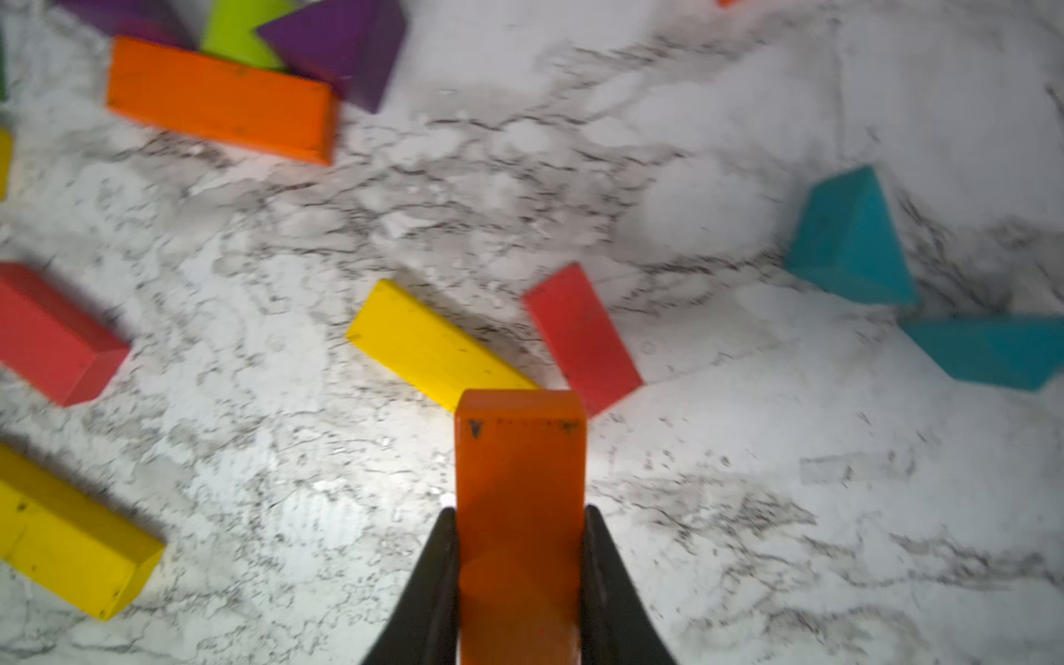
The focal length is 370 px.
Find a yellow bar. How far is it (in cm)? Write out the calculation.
Location: (431, 350)
Endpoints: (419, 391), (461, 330)
Size in the image = √((461 − 419)² + (391 − 330)²) = 74 px
Actual size ≈ 3.1 cm
Depth = focal length × actual size / size in the image = 370 × 3.1 / 74 = 15.5 cm
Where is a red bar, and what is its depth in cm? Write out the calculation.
Location: (582, 337)
Endpoints: (547, 277), (618, 401)
Size in the image = √((618 − 547)² + (401 − 277)²) = 143 px
Actual size ≈ 6.0 cm
Depth = focal length × actual size / size in the image = 370 × 6.0 / 143 = 15.5 cm
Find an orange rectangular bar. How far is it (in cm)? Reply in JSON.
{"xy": [520, 455], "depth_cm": 7.7}
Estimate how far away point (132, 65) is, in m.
0.154
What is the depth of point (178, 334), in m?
0.174
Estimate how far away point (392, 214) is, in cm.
17.4
